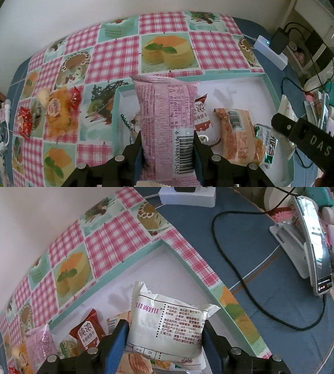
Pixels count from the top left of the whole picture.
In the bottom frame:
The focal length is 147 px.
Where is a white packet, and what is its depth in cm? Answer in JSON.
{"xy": [169, 330], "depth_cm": 10.2}
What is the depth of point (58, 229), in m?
0.343
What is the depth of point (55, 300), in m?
0.271
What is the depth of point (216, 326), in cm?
17.3
